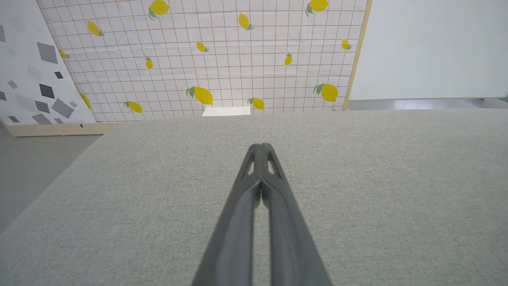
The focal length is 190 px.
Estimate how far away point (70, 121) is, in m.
0.915
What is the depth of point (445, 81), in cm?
102.5
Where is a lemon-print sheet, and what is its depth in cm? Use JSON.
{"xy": [170, 58], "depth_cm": 77.9}
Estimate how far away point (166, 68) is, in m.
0.803
